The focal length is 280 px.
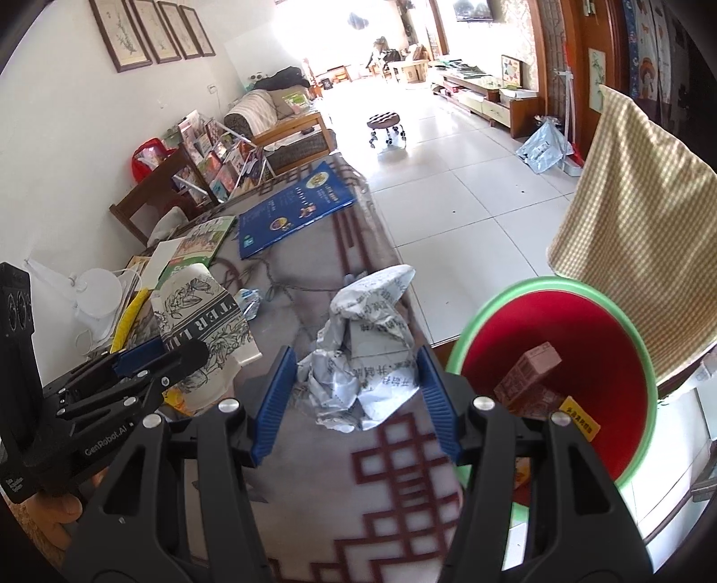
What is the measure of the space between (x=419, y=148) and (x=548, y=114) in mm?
1212

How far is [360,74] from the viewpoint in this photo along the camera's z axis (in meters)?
4.218

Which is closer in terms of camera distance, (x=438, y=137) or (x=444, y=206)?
(x=444, y=206)

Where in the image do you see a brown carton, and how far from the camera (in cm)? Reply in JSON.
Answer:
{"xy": [529, 381], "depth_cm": 28.9}

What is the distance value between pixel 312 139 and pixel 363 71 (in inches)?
146.18

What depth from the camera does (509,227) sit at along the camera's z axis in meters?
1.309

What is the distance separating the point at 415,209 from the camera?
160.5cm

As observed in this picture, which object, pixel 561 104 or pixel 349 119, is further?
pixel 349 119

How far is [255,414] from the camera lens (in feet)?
0.251

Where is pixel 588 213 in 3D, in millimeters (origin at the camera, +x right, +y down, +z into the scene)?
(417, -122, 354)

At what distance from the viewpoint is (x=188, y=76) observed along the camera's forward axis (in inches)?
55.97

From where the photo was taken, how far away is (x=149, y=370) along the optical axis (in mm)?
113

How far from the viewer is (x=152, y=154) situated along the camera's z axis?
931 mm

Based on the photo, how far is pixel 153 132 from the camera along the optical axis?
1.029 meters

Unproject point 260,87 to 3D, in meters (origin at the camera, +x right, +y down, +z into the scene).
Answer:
(-1.160, -2.335, 2.580)

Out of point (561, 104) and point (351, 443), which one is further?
point (561, 104)

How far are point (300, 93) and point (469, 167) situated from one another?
2.234 meters

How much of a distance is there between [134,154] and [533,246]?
1.977 m
